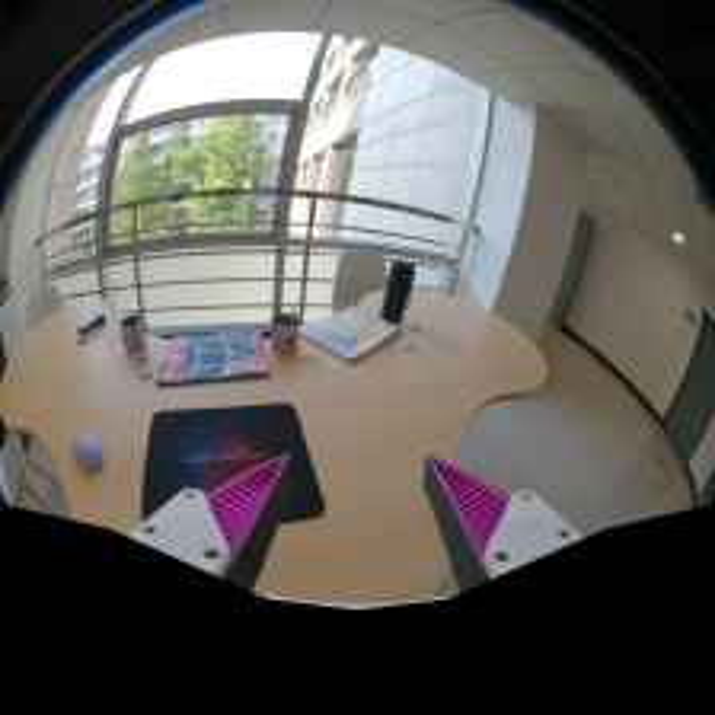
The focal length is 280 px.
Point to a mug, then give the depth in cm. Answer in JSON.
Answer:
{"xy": [132, 330], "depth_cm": 53.7}

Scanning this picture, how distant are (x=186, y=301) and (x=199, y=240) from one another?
467 millimetres

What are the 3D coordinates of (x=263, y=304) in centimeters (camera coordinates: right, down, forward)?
(-71.7, -39.3, 201.2)

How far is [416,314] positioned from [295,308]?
125.0 centimetres

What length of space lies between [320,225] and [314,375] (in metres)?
1.502

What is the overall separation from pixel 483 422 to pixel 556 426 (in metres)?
0.801

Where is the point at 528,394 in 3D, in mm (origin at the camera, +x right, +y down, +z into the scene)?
(533, 118, 753)

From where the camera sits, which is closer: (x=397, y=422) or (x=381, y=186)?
(x=397, y=422)

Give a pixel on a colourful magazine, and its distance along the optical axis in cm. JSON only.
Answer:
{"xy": [212, 355], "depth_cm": 62.2}

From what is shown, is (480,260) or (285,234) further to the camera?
(480,260)

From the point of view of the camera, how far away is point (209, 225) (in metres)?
1.545

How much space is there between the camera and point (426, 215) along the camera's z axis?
1.898m

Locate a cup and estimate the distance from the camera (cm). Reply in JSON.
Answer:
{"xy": [285, 327], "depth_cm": 65.7}

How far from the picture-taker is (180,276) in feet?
5.388

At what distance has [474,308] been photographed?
4.285 ft

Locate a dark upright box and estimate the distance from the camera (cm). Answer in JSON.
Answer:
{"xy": [397, 292], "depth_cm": 92.1}

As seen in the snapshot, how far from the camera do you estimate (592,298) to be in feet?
10.939

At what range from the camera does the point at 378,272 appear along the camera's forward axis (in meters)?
1.693

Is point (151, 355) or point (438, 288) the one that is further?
point (438, 288)

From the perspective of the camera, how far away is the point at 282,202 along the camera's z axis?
162.5 cm

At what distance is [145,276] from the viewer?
1.517 meters

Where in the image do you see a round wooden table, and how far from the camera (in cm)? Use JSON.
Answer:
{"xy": [384, 422], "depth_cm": 55.1}

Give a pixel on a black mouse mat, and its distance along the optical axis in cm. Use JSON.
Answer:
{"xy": [218, 442], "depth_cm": 42.9}
